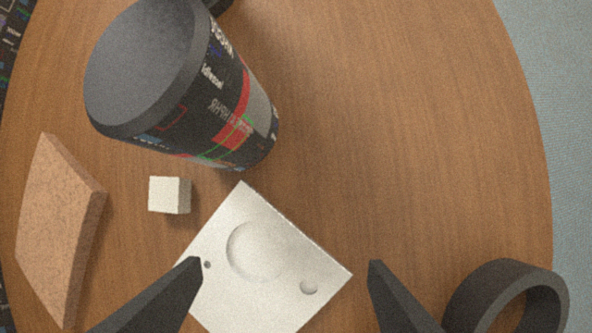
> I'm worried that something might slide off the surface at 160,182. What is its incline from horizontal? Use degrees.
0°.
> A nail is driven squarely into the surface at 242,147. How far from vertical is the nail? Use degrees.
90°.
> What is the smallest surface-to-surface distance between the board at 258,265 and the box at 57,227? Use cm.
10 cm.
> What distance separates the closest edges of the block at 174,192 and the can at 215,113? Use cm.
2 cm.
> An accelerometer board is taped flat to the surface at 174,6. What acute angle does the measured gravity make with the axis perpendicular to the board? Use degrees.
0°.
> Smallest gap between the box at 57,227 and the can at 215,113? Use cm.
11 cm.
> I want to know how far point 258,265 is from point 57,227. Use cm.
22 cm.
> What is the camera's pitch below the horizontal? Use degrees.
79°.
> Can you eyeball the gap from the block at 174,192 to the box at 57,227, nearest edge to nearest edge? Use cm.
7 cm.
